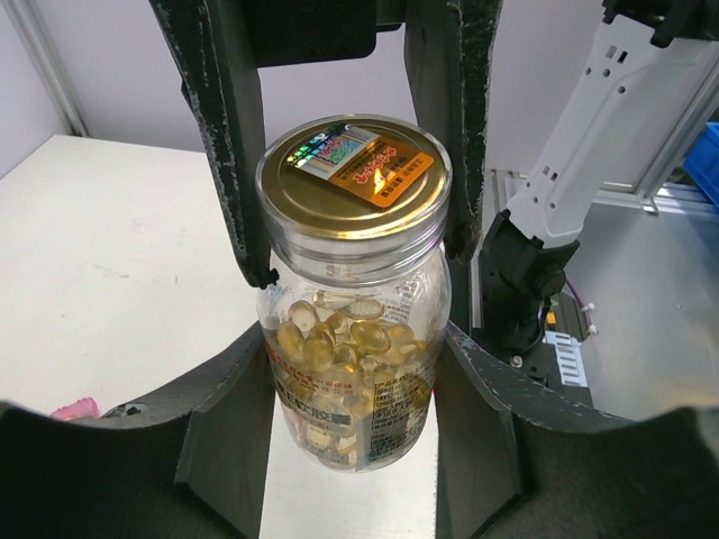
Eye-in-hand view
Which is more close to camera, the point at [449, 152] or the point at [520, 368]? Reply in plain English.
It looks like the point at [449, 152] is nearer.
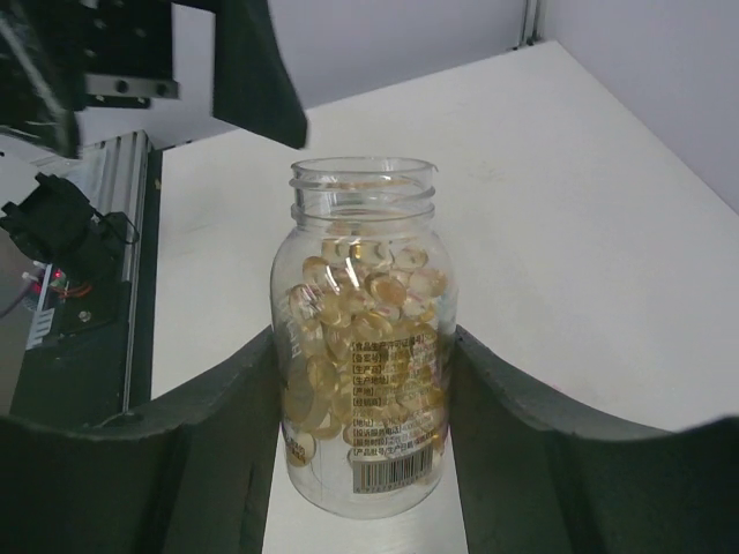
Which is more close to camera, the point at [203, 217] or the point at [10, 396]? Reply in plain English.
It looks like the point at [10, 396] is nearer.
